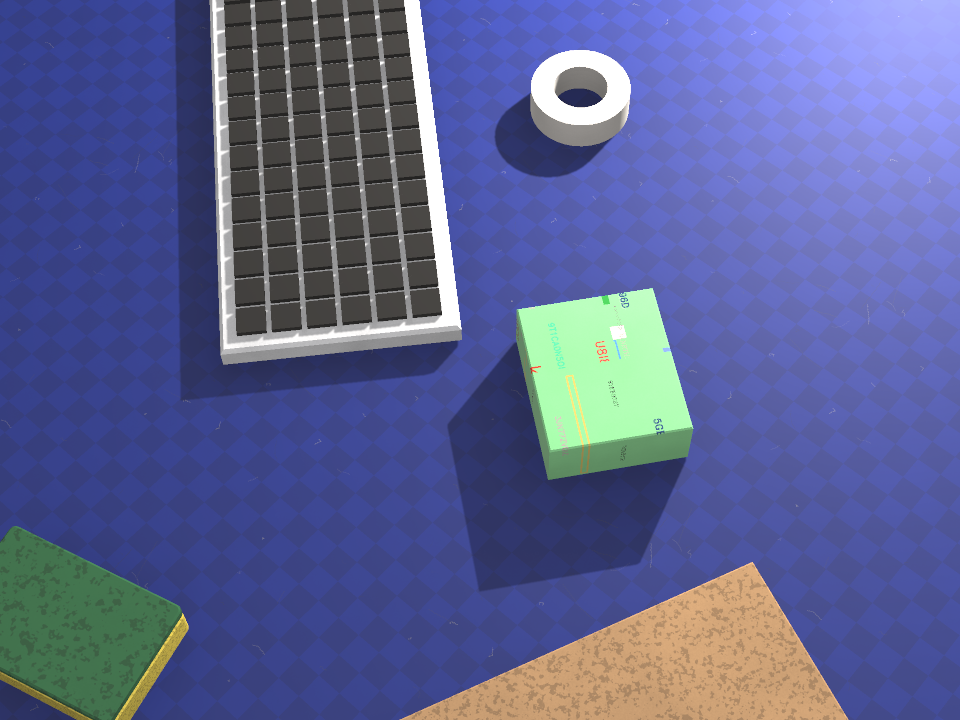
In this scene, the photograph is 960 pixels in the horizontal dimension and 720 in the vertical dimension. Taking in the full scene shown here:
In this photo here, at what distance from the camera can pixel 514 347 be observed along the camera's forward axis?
85.5 centimetres

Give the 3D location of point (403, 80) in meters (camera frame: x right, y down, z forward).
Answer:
(-0.046, -0.168, 0.940)

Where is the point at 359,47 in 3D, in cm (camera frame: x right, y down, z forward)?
(-7.3, -18.9, 95.1)

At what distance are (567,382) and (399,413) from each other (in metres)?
0.094

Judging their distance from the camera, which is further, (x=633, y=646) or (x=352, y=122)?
(x=352, y=122)

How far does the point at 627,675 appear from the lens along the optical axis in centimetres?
67.2

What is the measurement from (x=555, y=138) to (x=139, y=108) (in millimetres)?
253

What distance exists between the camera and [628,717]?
2.172 ft

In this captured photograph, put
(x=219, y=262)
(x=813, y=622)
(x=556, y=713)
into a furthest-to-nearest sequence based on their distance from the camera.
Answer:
(x=219, y=262) → (x=813, y=622) → (x=556, y=713)

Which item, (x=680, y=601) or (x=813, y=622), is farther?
(x=813, y=622)

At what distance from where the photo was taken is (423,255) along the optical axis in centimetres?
86.8

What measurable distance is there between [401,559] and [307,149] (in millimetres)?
260

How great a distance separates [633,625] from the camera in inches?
26.93

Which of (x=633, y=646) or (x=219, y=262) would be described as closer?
(x=633, y=646)

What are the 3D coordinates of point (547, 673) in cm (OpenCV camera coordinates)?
(2.9, 13.4, 67.3)

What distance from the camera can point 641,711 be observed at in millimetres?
663

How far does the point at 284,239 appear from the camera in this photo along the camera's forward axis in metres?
0.875

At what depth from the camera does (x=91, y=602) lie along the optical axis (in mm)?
752

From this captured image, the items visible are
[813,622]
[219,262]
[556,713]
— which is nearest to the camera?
[556,713]

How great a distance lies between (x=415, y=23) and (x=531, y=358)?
0.264 meters

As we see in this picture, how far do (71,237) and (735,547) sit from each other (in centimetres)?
41.3

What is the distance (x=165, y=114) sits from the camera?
3.107 feet
